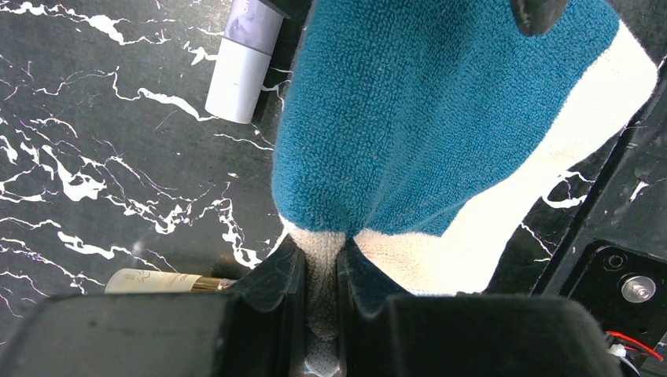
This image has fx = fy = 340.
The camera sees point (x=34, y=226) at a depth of 287 millimetres.
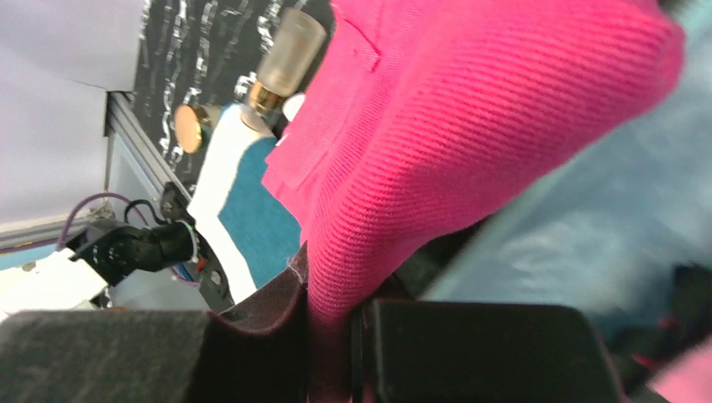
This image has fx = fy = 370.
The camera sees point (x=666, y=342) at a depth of 177 millimetres.
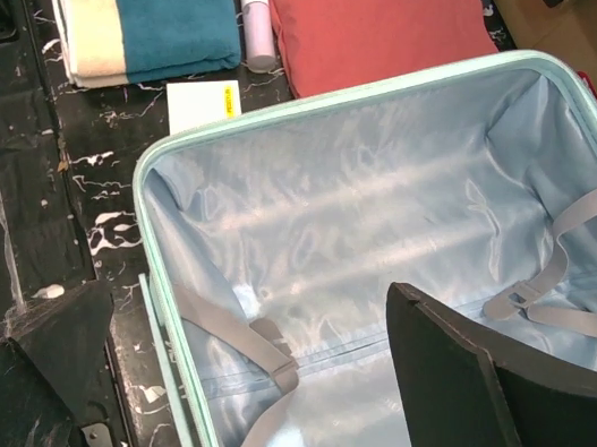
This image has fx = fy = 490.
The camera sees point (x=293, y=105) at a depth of 411 millimetres.
